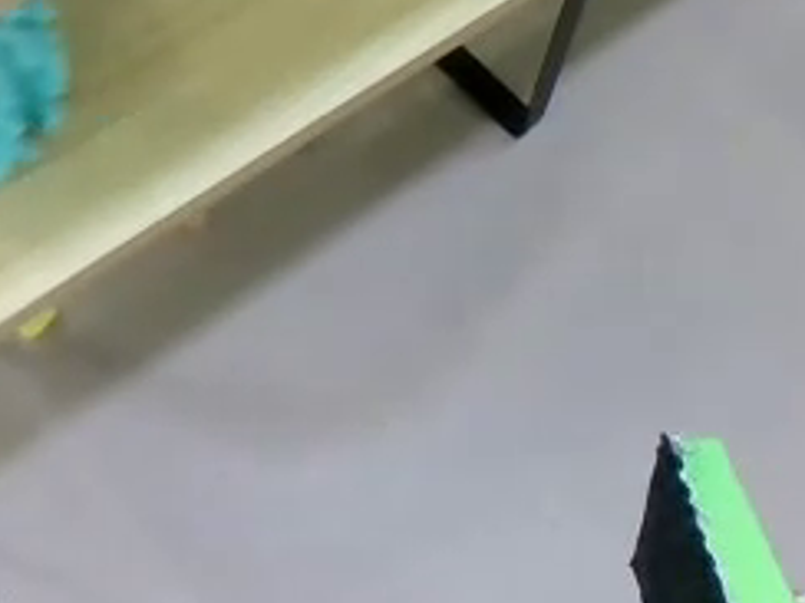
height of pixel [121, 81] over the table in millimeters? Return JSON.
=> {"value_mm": 163}
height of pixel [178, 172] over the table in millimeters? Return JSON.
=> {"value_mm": 164}
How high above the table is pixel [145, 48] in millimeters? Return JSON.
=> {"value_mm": 162}
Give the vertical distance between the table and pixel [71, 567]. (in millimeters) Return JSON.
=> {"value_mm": 0}
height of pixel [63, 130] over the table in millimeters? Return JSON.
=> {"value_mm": 163}
